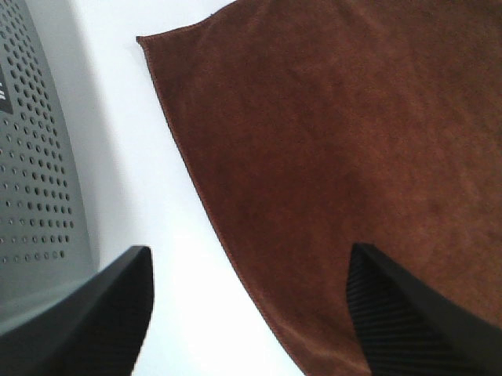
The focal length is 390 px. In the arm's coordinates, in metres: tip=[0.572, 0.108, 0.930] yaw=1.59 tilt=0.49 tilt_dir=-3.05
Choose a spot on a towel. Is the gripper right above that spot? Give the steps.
Towel: pixel (337, 157)
Where the gripper would land: (252, 238)
Offset right in the image ~ 0.071 m
Offset up in the image ~ 0.070 m
Image right, in the arm's axes = (cos(yaw), sin(yaw)) = (cos(1.59), sin(1.59)) = (-0.019, 1.000)
Image up, in the arm's axes = (-sin(yaw), cos(yaw)) = (-1.000, -0.019)
Move = offset right * image right + offset up * image up = 0.071 * (-0.019, 1.000) + 0.070 * (-1.000, -0.019) = (-0.071, 0.070) m
New position = tip + move = (0.572, 0.108) + (-0.071, 0.070) = (0.501, 0.178) m
Distance to move = sqrt((-0.071)**2 + 0.070**2) = 0.100 m
Lined up (within 0.02 m)? 0.100 >= 0.02, so no
